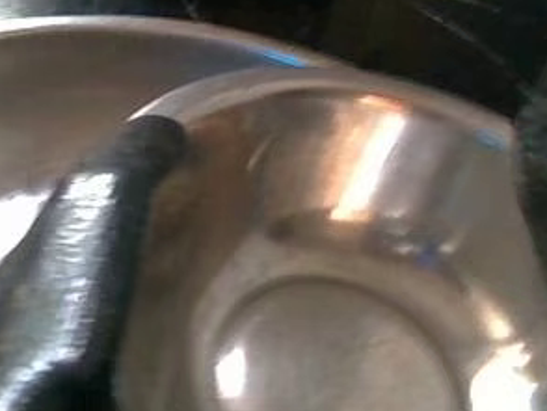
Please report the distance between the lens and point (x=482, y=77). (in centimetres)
28

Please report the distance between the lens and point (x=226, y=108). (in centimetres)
16

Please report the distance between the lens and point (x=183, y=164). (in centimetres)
8

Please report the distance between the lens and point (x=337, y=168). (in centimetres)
17

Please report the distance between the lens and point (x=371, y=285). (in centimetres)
17

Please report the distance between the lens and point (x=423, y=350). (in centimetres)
17

